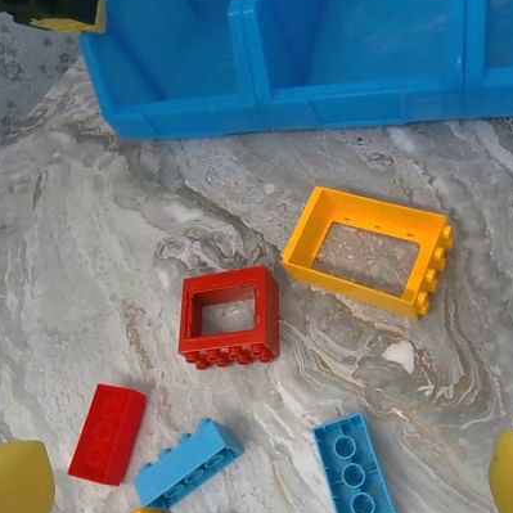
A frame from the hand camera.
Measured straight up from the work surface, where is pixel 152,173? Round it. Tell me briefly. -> It's 0in up.
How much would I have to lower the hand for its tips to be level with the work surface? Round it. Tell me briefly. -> The drop is 9in.
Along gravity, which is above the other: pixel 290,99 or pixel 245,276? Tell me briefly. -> It's pixel 290,99.
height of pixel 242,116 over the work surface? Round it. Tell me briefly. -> Its height is 2in.
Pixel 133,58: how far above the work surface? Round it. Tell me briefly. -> Its height is 3in.
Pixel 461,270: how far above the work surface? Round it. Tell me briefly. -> Its height is 0in.
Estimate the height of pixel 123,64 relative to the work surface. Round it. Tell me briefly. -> It's 3in up.
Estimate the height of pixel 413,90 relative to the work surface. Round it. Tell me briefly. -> It's 2in up.
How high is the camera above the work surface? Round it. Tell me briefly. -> It's 13in up.
